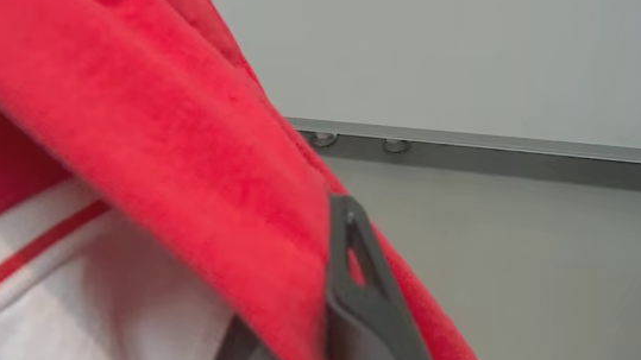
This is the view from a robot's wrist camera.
| viewer distance to pixel (639, 98) (millimetres) | 588 |
| extra camera distance pixel (548, 260) compared to pixel (574, 25) (millimetres) | 87 |
| farther from viewpoint pixel (412, 146) vs pixel (577, 8) | pixel (412, 146) |
| pixel (547, 143) camera depth (millimetres) | 658 |
| pixel (445, 227) distance to camera (millimetres) | 702 |
